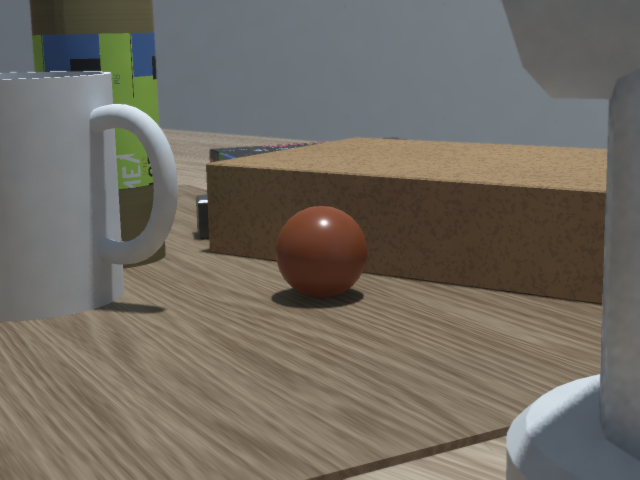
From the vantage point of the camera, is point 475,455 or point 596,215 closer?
point 475,455

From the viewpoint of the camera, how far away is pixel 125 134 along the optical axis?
51.0 cm

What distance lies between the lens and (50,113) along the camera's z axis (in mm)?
419

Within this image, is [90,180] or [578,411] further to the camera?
[90,180]

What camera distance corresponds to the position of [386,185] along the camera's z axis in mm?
483

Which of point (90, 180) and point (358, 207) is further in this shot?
point (358, 207)

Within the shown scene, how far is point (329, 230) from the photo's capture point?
0.435 metres

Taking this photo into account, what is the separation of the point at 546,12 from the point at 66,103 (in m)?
0.275

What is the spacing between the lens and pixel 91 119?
1.418 ft

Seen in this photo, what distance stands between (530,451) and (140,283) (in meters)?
0.309

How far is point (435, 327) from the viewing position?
40.6 centimetres

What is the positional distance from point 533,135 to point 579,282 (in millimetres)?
2897

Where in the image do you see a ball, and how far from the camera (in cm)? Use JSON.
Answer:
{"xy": [321, 252], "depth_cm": 43.3}

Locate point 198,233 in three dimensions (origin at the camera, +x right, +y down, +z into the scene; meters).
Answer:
(-0.070, -0.004, 0.597)

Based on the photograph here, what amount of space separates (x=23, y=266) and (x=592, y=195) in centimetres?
23.4

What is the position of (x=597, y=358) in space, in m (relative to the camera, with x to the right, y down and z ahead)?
(0.097, 0.041, 0.364)

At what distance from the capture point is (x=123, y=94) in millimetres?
506

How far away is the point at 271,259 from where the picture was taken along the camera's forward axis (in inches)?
20.85
